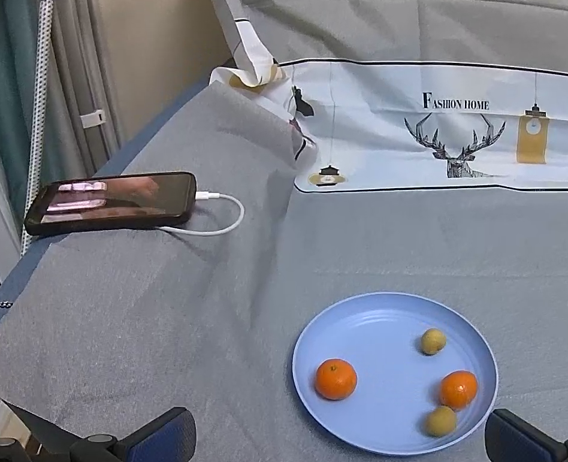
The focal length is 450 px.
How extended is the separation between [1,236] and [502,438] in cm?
119.6

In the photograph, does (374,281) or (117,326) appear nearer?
(117,326)

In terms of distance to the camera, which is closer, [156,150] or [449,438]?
[449,438]

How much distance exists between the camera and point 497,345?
0.440m

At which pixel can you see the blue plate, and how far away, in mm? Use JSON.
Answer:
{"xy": [349, 432], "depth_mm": 363}

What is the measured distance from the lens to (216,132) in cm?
54.3

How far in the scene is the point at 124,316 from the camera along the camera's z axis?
1.017 ft

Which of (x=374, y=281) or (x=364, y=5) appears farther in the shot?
(x=364, y=5)

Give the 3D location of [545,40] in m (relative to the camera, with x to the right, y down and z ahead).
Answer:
(0.454, -0.372, 0.662)

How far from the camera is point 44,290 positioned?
0.307 metres

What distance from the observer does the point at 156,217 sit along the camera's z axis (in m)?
0.382

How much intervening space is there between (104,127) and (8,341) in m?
0.696

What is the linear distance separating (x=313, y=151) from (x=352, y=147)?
0.260ft

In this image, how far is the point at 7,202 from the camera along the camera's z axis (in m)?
0.974

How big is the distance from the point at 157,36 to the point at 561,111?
2.959 feet

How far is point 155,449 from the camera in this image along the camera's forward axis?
0.359 ft

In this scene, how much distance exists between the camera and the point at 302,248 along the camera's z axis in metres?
0.598

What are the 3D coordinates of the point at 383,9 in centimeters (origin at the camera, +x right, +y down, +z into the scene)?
(16.0, -40.0, 70.9)
